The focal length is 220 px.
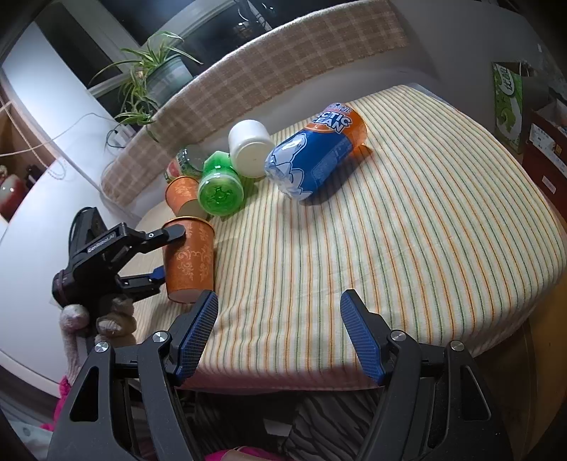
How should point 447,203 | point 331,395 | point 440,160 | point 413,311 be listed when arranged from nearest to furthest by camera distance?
point 413,311 < point 447,203 < point 440,160 < point 331,395

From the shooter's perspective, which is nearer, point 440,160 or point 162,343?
point 162,343

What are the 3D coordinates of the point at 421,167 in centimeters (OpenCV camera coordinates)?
(15.0, -7.1, 18.7)

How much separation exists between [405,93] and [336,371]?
16.60 inches

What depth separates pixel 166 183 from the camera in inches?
21.68

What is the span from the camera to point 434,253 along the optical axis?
13.9 centimetres

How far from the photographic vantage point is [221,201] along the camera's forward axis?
0.293 metres

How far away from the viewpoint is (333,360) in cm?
13.7

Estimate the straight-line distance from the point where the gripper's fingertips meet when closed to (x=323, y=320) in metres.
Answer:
0.054

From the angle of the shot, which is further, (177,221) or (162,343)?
(177,221)

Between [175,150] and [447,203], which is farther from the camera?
[175,150]

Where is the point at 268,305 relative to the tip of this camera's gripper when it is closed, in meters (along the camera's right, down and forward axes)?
(-0.011, 0.029, 0.064)

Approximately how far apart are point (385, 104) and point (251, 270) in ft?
1.105

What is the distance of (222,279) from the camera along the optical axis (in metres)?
0.245

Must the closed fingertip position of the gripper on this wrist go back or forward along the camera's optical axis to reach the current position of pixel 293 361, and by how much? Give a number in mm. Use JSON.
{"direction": "forward", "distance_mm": 21}

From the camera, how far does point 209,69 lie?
1.093ft

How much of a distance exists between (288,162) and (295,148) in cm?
1.9

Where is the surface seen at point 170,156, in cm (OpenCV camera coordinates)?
(-28.0, -20.1, 48.6)

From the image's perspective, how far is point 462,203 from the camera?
14.2cm

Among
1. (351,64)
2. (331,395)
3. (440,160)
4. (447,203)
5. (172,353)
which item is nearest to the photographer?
(172,353)

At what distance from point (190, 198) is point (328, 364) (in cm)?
28.8

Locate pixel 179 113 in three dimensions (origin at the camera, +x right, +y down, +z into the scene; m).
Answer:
(-0.225, -0.275, 0.401)

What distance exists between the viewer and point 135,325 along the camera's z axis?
0.621 ft

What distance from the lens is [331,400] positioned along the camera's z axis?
0.231 metres

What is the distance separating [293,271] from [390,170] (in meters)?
0.150

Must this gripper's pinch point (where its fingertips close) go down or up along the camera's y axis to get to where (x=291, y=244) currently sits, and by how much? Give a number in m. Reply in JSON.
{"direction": "up", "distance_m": 0.026}

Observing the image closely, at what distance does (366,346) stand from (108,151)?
3.034 ft
